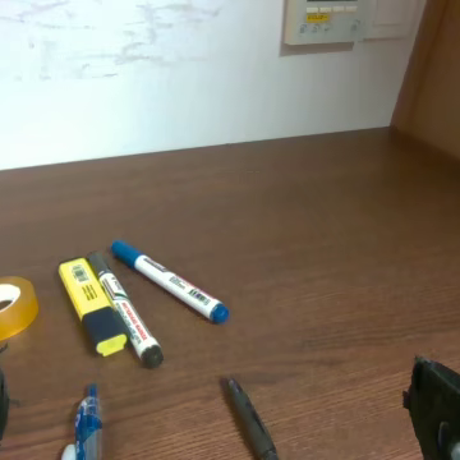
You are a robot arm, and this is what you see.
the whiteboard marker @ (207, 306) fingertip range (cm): 23.1
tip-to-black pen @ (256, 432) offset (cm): right by 2.6, down by 14.0, forward by 10.0
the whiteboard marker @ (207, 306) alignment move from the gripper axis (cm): left by 0.4, down by 11.9
